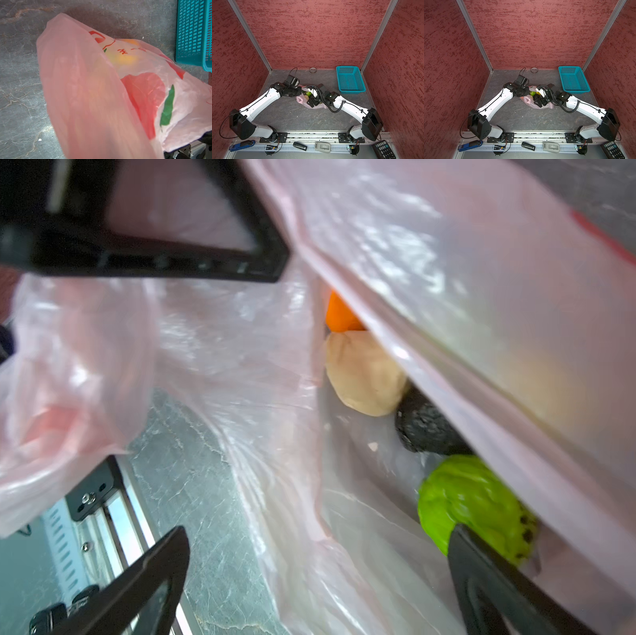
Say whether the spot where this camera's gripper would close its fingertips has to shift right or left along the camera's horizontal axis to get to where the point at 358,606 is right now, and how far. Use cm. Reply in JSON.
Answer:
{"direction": "right", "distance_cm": 3.6}

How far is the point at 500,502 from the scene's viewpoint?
15.5 centimetres

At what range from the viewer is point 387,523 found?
0.780ft

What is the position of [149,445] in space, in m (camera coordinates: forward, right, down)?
(0.322, -0.204, 0.055)

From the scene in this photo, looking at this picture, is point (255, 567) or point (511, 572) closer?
point (511, 572)

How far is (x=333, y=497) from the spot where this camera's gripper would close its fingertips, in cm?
16.4

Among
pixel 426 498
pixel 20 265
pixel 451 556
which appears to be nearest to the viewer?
pixel 20 265

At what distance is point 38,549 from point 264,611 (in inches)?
11.87

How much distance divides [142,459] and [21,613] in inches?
8.24

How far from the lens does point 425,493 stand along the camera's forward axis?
0.185 metres

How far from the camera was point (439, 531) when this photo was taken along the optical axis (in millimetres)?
172

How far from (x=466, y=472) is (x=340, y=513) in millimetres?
121

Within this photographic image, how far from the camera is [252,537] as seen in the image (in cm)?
25.6

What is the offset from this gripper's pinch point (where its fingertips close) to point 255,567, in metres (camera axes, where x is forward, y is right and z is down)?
(0.161, -0.057, 0.102)

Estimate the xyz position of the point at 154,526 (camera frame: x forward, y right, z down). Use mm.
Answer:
(295, -181, 132)

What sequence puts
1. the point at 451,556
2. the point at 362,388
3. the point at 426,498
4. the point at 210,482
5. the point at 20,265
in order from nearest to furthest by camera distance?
1. the point at 20,265
2. the point at 451,556
3. the point at 426,498
4. the point at 362,388
5. the point at 210,482

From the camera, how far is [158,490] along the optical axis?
304mm

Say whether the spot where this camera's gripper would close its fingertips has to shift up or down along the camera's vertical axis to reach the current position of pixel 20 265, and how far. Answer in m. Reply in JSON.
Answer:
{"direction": "up", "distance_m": 0.076}

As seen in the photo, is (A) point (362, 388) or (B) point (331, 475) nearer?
(A) point (362, 388)

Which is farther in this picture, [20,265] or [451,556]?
[451,556]

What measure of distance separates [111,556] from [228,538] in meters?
0.147

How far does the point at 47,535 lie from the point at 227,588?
0.832ft

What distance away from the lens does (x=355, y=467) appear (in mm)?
256

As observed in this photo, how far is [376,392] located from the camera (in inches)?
8.49

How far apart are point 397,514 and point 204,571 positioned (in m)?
0.197

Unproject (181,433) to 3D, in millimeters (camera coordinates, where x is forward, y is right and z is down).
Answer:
(314, -160, 39)

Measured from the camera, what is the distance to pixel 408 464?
244 millimetres
